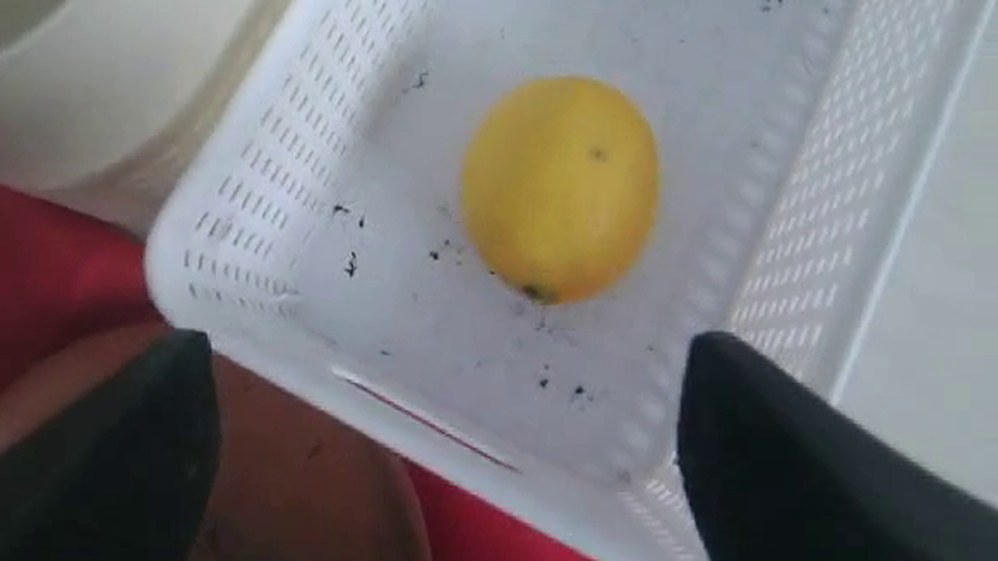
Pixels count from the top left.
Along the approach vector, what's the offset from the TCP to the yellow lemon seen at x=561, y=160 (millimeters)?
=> 114 mm
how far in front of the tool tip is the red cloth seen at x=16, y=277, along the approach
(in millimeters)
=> 147 mm
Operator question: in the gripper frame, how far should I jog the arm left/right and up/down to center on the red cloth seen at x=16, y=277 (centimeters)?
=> Left by 14 cm; down by 6 cm
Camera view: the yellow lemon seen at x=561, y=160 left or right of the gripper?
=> Right
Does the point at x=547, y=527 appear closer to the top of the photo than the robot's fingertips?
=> No
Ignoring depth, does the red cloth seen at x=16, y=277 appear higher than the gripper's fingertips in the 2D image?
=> Yes
